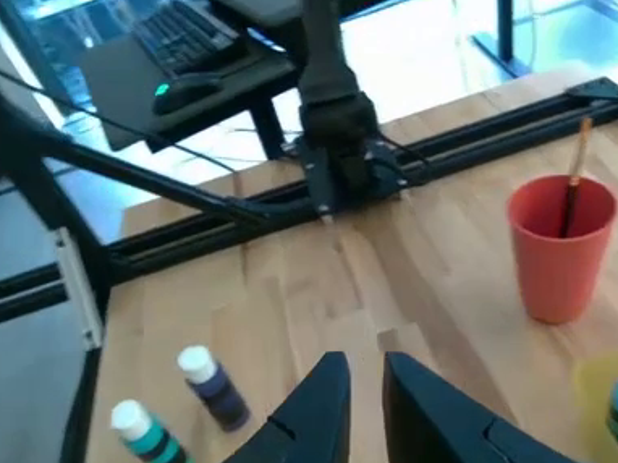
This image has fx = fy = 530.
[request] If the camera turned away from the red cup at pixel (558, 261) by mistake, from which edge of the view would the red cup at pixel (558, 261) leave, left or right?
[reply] Right
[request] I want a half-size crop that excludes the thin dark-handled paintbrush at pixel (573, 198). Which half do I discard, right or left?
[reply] Right
